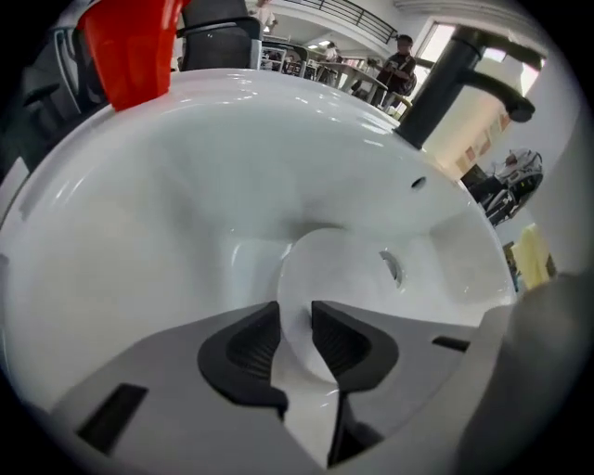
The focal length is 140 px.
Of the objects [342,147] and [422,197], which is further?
[422,197]

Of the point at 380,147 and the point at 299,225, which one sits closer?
the point at 380,147

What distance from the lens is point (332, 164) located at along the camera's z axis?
0.10m

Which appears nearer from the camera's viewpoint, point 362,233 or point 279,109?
point 279,109

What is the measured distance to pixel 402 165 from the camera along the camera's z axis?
0.372ft

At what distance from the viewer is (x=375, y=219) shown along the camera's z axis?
0.542ft

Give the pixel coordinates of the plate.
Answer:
(345, 270)

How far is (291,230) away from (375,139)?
11.9 centimetres

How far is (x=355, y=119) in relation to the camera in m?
0.10

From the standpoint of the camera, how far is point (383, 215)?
0.16m

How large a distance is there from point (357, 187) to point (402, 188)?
65 millimetres

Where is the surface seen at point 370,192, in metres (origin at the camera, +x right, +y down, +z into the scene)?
(0.079, -0.045, 0.133)

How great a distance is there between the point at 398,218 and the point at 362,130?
138 mm

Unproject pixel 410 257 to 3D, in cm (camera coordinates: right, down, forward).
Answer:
(19.3, 3.7, 19.4)

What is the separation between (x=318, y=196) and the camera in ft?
0.41

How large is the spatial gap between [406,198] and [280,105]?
0.571 ft

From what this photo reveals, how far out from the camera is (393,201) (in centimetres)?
14.9

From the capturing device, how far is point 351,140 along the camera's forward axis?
0.301 feet
